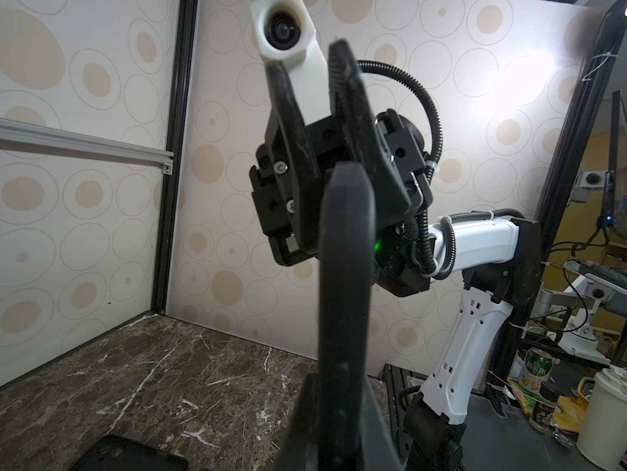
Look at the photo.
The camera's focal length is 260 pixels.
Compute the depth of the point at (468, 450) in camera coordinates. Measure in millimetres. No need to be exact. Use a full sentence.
Looking through the camera, the point at (468, 450) is about 525 mm away.
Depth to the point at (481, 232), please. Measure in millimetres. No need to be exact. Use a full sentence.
The point at (481, 232) sits 320 mm from the camera.
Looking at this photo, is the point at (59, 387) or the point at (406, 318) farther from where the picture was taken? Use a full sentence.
Of the point at (59, 387) and the point at (406, 318), the more remote from the camera is the point at (406, 318).
